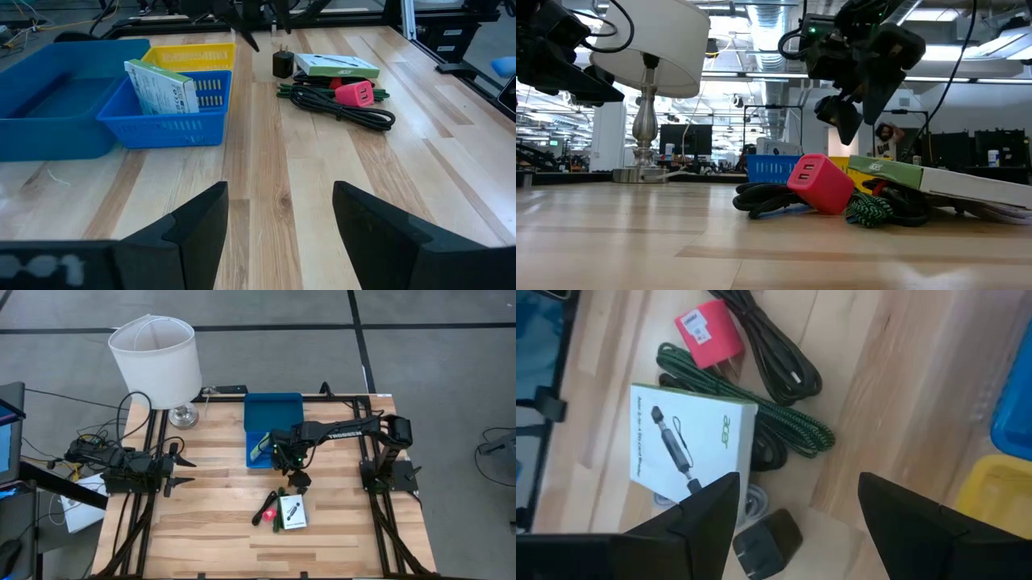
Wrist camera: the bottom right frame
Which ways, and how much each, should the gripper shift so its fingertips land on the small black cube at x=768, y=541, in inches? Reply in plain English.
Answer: The move that takes the tool tip to the small black cube at x=768, y=541, in its own frame, is 0.6 in left, 2.6 in down and 1.4 in forward.
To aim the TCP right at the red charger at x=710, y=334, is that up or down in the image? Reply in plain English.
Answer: To line up on the red charger at x=710, y=334, the camera view shows the gripper should go up.
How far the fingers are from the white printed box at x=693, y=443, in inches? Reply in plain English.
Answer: The distance from the fingertips to the white printed box at x=693, y=443 is 3.9 in.
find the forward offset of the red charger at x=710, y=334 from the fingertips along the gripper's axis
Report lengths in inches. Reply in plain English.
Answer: In the gripper's forward direction, the gap from the tips to the red charger at x=710, y=334 measures 4.0 in.
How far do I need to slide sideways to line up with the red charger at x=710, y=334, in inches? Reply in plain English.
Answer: Relative to the jaws, the side-to-side position of the red charger at x=710, y=334 is 2.2 in left.
